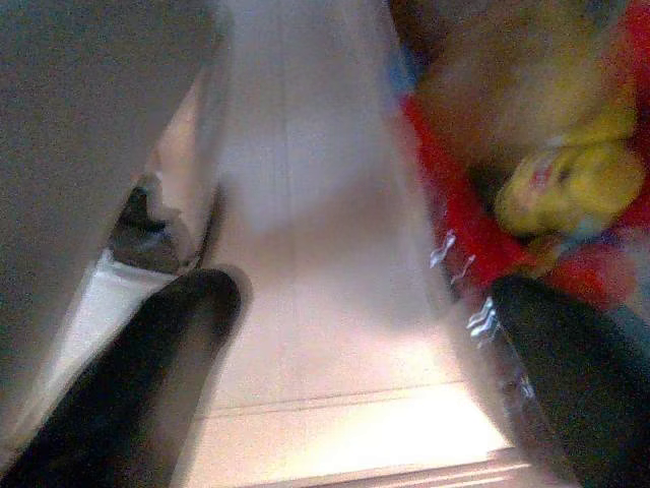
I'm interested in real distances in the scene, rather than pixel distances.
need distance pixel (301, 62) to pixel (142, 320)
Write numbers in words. Eight hundred forty-five millimetres.
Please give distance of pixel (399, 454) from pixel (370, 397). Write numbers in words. One hundred millimetres.
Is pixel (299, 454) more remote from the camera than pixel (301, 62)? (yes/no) No.
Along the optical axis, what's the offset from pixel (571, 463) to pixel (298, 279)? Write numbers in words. Six hundred eleven millimetres.
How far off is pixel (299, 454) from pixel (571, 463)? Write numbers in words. Six hundred four millimetres.
